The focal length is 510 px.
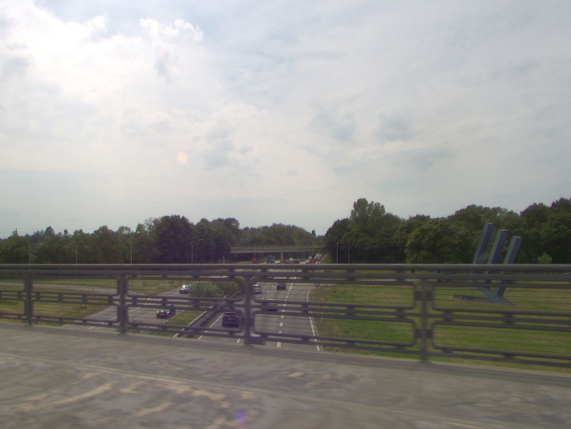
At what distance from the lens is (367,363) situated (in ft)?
126

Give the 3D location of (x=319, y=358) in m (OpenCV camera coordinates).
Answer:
(2.57, 10.73, 40.14)

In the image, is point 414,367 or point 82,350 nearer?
point 82,350

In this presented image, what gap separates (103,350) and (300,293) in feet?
8.98

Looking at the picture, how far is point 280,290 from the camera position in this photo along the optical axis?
6.54m

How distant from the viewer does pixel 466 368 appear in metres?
39.4

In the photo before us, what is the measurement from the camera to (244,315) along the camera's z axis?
6.73 metres

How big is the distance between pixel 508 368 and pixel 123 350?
3931 centimetres

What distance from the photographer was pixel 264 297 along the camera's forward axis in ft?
21.8

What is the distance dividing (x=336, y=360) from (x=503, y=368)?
481 inches

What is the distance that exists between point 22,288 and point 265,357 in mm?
32256

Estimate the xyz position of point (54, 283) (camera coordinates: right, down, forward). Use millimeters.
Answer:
(-3944, 1127, 8230)

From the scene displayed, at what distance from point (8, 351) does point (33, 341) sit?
2.20 ft

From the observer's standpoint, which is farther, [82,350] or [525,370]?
[525,370]

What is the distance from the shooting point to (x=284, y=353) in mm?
41167

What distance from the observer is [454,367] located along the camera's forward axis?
39618mm

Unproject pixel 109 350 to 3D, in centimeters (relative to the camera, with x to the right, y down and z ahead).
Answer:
(-236, 175, 654)

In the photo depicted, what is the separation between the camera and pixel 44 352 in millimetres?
6297

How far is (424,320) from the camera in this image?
19.2 ft

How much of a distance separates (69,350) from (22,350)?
70cm
